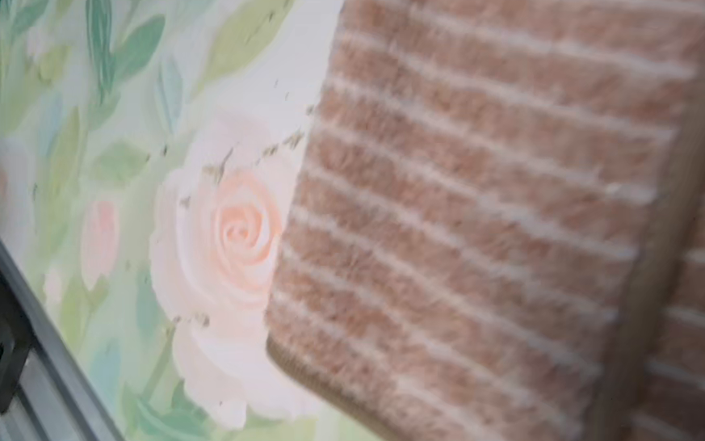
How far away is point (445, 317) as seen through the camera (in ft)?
0.541

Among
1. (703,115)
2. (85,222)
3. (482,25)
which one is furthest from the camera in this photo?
(85,222)

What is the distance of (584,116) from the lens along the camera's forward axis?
0.467ft

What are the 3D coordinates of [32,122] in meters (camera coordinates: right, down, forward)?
(-0.188, -0.054, 0.306)

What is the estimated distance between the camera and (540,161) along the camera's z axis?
14.9cm

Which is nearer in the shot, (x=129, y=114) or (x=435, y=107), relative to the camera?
(x=435, y=107)

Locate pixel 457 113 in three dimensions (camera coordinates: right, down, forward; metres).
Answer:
(0.031, -0.030, 0.162)

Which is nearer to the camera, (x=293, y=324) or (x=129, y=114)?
(x=293, y=324)

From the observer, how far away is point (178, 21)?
23.6 cm

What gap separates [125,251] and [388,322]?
142 mm

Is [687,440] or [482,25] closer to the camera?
[687,440]

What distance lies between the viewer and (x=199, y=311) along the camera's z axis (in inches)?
8.80

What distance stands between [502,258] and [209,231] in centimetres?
12.0

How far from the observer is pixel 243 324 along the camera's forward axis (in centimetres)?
21.0

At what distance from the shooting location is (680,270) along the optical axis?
0.133m

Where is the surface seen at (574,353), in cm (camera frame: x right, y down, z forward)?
(5.6, 3.0, 14.4)

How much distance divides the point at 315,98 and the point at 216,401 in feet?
0.380

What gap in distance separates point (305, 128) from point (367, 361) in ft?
0.254

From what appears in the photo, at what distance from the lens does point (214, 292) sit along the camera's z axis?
21.9cm

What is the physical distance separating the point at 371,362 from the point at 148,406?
0.118m

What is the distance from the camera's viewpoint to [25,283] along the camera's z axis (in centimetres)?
30.5

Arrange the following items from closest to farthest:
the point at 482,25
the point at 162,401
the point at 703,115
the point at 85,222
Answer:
the point at 703,115 < the point at 482,25 < the point at 162,401 < the point at 85,222

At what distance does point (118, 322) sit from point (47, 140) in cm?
11.5
